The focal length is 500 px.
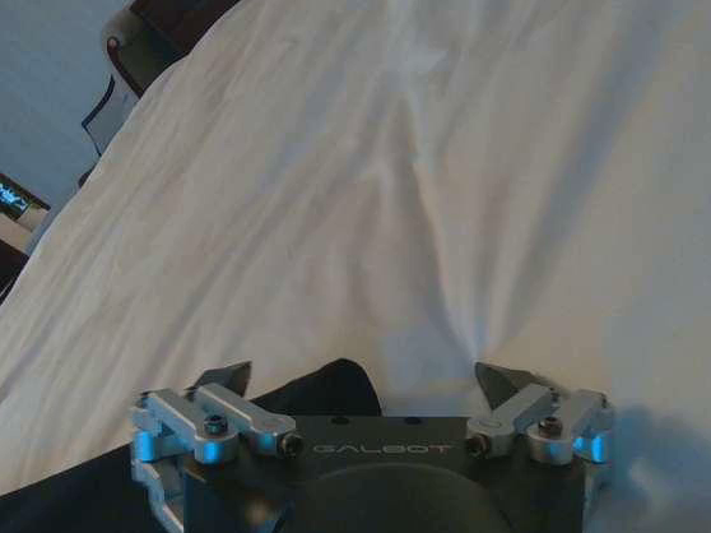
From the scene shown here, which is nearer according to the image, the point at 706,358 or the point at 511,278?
the point at 706,358

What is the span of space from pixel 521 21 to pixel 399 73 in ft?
0.37

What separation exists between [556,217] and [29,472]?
407 mm

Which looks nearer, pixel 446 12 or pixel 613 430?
pixel 613 430

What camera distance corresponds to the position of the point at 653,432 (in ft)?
0.43

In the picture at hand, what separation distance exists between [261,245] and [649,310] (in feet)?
0.84

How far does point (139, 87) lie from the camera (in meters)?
2.76

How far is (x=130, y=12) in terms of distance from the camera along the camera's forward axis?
8.975 ft

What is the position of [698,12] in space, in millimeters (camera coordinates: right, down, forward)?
(132, -98, 193)

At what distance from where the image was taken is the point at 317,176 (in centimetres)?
37.1

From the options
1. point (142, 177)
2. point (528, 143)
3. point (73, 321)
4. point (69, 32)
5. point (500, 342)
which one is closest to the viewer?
point (500, 342)

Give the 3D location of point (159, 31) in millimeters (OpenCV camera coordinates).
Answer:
(-1125, -1354, 2802)

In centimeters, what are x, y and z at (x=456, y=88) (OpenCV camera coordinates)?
(6.2, -10.9, 30.4)

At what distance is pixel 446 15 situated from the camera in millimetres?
375

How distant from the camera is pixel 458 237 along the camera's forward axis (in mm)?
229

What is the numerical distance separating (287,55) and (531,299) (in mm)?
511

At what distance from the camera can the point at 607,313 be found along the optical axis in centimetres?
15.9

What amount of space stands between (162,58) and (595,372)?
3.35 metres

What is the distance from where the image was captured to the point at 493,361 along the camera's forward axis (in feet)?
0.59

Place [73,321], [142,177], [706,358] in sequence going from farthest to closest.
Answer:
[142,177] → [73,321] → [706,358]

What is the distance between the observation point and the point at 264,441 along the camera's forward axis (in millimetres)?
126

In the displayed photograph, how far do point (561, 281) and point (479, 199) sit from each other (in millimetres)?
66

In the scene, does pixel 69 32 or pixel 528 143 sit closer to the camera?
pixel 528 143
